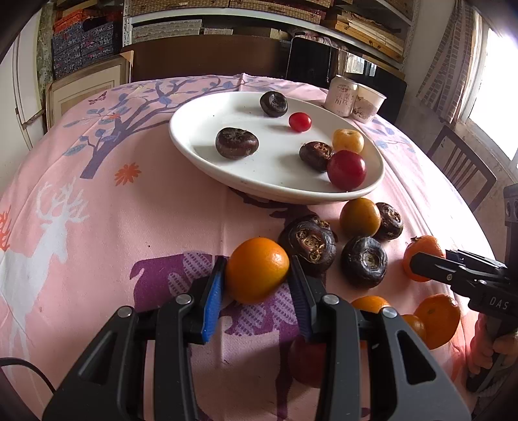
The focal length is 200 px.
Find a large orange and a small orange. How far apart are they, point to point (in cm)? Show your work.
Large orange: at (258, 266), depth ≈ 10.0 cm
Small orange: at (416, 246), depth ≈ 13.2 cm
Gap across the image ≈ 14.0 cm
Depth gap = 13.2 - 10.0 = 3.2 cm
Distance = √(gap across the image² + depth gap²) = √(14.0² + 3.2²) = 14.4 cm
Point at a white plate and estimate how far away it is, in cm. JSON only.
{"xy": [274, 173], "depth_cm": 18.9}
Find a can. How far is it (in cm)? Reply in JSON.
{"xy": [340, 98], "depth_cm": 35.2}
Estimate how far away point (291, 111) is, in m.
0.30
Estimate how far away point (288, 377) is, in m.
0.09
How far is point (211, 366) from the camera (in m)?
0.09
